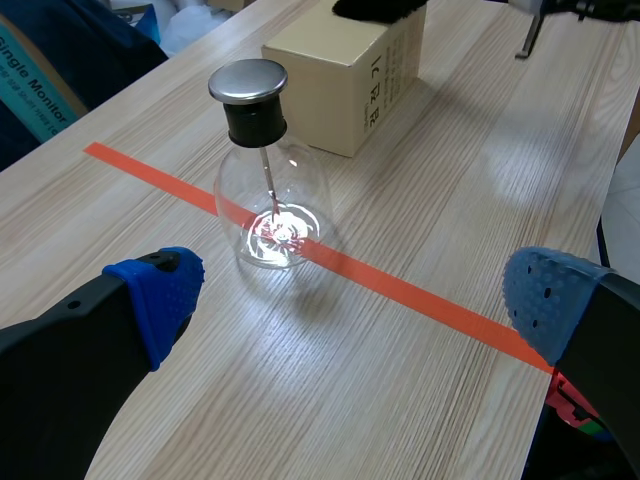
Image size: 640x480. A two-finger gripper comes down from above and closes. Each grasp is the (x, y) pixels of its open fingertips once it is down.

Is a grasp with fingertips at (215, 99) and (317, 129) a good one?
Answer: Yes

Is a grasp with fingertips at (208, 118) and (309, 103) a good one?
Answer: Yes

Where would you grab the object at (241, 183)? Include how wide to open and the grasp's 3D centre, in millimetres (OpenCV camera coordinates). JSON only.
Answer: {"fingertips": [[198, 139], [305, 91]], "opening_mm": 81, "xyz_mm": [-47, -91, 265]}

